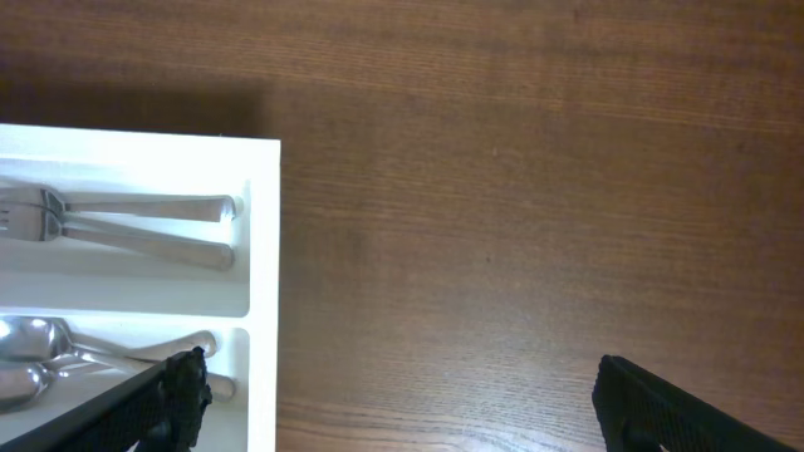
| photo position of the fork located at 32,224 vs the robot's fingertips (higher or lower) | Higher. |
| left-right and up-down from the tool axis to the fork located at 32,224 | Left 11 in / down 2 in. |
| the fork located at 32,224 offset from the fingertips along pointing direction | 8 in. |
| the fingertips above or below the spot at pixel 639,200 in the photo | Below. |
